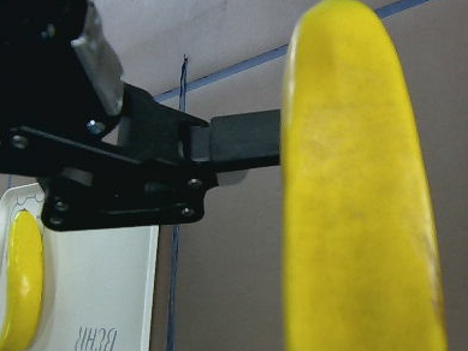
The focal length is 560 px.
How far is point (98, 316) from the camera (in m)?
0.623
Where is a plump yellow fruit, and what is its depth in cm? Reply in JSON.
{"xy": [24, 274], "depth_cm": 68.7}
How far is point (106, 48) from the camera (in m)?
0.201
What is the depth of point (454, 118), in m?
0.400
